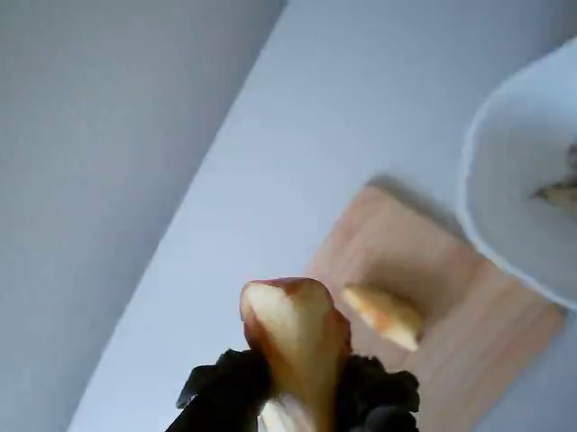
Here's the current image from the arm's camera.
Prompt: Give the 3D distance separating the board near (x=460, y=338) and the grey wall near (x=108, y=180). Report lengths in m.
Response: 0.346

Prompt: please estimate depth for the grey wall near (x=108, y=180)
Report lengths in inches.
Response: 13.2

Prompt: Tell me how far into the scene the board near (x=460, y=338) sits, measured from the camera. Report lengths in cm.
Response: 20.7

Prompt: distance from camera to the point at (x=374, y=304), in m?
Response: 0.219

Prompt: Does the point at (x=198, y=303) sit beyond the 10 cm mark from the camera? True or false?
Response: True.

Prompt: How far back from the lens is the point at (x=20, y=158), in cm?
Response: 27.9

